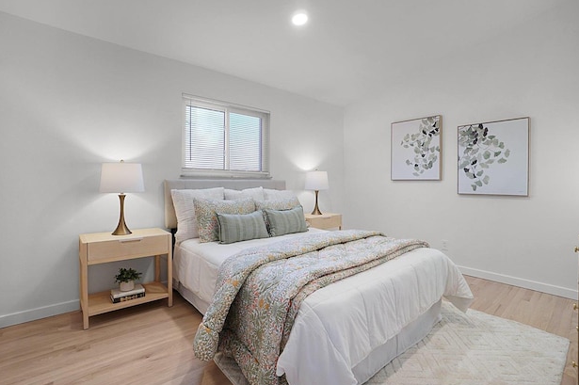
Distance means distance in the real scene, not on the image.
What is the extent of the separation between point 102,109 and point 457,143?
13.0 feet

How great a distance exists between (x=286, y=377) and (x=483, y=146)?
338cm

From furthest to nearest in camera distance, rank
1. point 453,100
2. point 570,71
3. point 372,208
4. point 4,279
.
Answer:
point 372,208 → point 453,100 → point 570,71 → point 4,279

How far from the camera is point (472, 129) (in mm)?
3486

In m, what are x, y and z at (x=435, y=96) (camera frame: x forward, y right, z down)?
(3.82, 1.93, -1.27)

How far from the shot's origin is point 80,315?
252 cm

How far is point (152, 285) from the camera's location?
2901mm

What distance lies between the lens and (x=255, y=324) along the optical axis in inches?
61.5

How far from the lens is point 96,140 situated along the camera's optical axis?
2695 millimetres

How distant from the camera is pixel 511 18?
9.87 feet

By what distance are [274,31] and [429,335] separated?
2987mm

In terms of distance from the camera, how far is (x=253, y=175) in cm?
389

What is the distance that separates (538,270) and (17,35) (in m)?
5.33

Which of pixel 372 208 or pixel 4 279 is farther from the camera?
pixel 372 208

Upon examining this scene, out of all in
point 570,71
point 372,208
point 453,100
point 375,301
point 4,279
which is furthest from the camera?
point 372,208

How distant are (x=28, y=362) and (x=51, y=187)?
4.41 ft

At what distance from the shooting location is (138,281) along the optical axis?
9.67 feet

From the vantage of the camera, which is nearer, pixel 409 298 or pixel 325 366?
pixel 325 366

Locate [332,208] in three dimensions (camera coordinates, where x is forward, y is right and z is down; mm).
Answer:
(4884, 728, 267)

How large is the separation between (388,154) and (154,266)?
3.46 m

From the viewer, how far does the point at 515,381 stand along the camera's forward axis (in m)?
1.70

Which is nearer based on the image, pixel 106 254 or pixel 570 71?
pixel 106 254

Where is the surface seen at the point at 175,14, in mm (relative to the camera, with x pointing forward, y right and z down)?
(2483, -979, -1529)
